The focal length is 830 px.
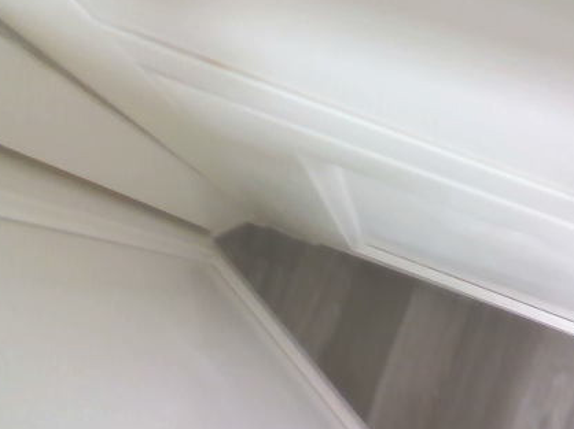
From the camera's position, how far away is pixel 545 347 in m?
0.836

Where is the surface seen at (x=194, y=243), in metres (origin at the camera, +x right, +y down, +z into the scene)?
(-0.083, 0.026, 0.755)

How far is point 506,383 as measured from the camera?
83.6cm

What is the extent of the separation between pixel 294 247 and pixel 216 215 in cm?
11.2

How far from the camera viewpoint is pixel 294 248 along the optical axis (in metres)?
0.873

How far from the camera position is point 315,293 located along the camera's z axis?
0.867m

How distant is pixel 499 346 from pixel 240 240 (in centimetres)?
28.6

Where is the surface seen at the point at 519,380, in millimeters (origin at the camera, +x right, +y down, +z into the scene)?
(234, 167, 835)

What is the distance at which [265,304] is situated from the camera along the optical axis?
86.3 centimetres

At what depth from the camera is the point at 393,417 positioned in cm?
84.6

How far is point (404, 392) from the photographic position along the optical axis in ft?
2.778

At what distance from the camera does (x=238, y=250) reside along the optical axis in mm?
880

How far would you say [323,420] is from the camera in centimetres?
71.7

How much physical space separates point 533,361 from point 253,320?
28.8 centimetres

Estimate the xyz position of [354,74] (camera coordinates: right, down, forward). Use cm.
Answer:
(1.7, -3.5, 20.4)
